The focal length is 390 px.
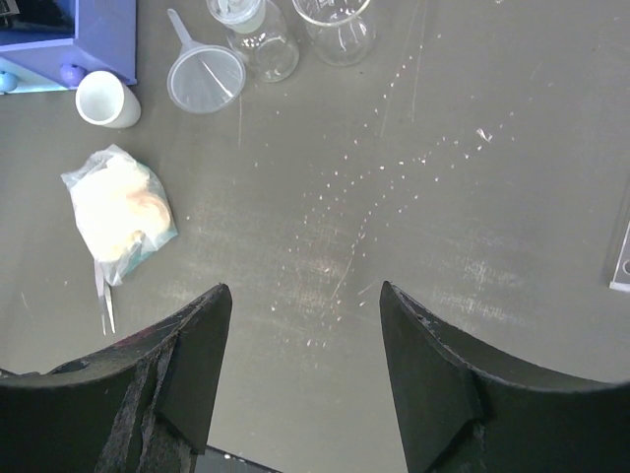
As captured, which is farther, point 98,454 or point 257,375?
point 257,375

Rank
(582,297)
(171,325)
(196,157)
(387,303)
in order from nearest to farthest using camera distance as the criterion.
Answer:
(171,325)
(387,303)
(582,297)
(196,157)

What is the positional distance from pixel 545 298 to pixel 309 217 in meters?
0.194

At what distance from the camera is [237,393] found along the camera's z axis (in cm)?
33.4

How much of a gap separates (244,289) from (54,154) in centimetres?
23.4

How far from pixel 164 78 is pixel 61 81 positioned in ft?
0.310

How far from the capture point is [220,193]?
34.0 cm

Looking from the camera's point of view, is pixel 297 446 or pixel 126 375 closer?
pixel 126 375

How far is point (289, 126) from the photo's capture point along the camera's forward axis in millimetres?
330

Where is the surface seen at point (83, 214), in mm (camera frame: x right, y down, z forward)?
(-205, -23, 338)

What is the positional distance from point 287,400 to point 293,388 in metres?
0.012

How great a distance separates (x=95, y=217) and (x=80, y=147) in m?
0.085

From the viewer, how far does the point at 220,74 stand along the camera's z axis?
0.313 m

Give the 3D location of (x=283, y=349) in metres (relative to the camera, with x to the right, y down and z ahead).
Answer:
(-0.026, 0.093, 0.327)

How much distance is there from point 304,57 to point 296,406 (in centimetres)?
29.6

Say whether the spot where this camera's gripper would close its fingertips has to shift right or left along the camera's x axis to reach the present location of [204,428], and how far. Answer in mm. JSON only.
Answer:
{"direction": "left", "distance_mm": 29}

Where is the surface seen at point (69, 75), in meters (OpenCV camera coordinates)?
(-0.204, -0.136, 0.316)

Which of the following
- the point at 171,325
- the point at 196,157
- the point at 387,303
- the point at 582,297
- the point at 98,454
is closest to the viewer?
the point at 98,454

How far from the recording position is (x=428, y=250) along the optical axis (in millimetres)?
307

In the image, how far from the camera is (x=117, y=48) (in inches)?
12.92

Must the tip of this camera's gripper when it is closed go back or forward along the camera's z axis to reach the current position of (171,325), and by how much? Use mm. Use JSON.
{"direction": "back", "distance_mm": 49}

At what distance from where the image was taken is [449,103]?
0.306 m

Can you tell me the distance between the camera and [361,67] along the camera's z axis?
1.047ft

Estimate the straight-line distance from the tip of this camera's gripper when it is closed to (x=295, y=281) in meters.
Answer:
0.178

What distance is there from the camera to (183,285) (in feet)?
1.133

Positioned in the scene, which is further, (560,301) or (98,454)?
(560,301)

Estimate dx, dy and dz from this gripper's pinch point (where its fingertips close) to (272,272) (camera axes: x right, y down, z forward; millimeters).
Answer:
(-33, 8, 181)
